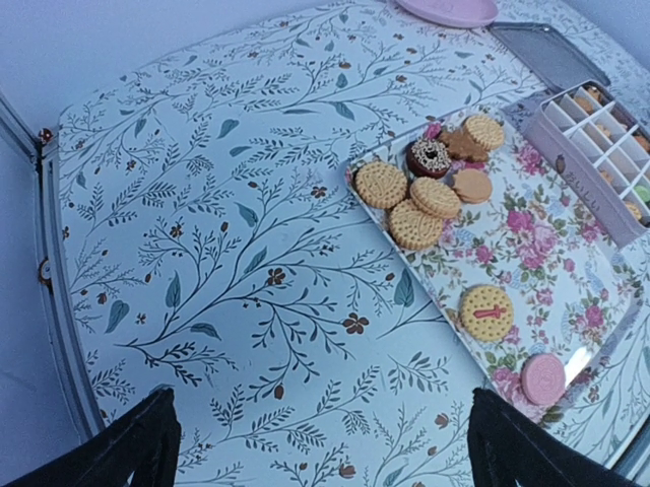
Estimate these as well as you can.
Question: the point at x=188, y=158 vs the point at x=215, y=457, which is further away
Answer: point at x=188, y=158

Question: the point at x=343, y=86 vs the point at x=564, y=164, which is further away
Answer: point at x=343, y=86

Question: the point at x=341, y=268 vs the point at x=505, y=97, which is further away
Answer: point at x=505, y=97

Question: Could you estimate how far the point at x=326, y=275 is from the camera? Measure in millimetres.
Answer: 284

Question: dist the point at x=505, y=97 to the point at x=564, y=164? Measure in millimetres.
Answer: 139

